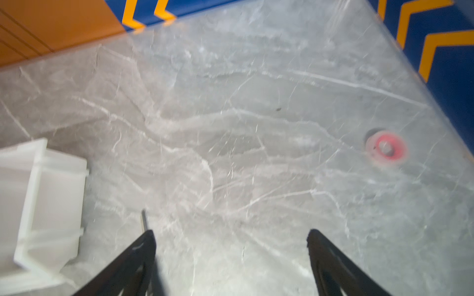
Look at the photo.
When adding a border on one side to centre the screwdriver @ [145, 217], which side is left without a border, right or left?
A) right B) left
=> A
If you stood behind the camera looking the way it points, which hand would be on the side of the bin @ [58, 179]: right or left?
A) left B) right
=> A
Taking the screwdriver @ [145, 217] as zero, is the gripper's sideways error toward the camera's right or left?
A) left B) right
=> B
